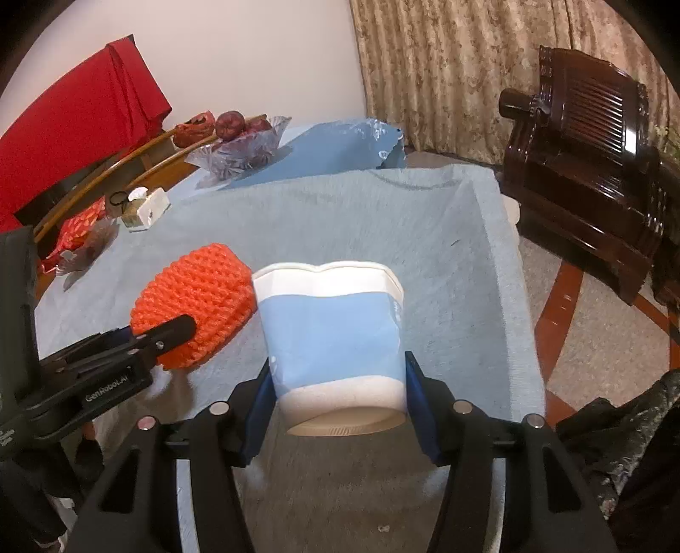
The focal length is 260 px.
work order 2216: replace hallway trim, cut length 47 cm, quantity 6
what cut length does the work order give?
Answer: 47 cm
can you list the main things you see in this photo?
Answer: paper cup, orange textured item, covered table, red cloth, dark wooden chair, patterned curtain, clear bowl
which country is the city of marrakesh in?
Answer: morocco
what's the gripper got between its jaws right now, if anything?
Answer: a blue and white paper cup
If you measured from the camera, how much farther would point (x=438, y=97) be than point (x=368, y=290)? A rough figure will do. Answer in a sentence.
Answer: The depth gap between point (x=368, y=290) and the farther point (x=438, y=97) is 136 cm.
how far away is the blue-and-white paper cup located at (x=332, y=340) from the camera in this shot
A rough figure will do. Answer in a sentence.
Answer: In this image, the depth of the blue-and-white paper cup located at (x=332, y=340) is roughly 10 cm.
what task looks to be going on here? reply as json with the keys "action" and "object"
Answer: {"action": "picking up or moving", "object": "paper cup"}
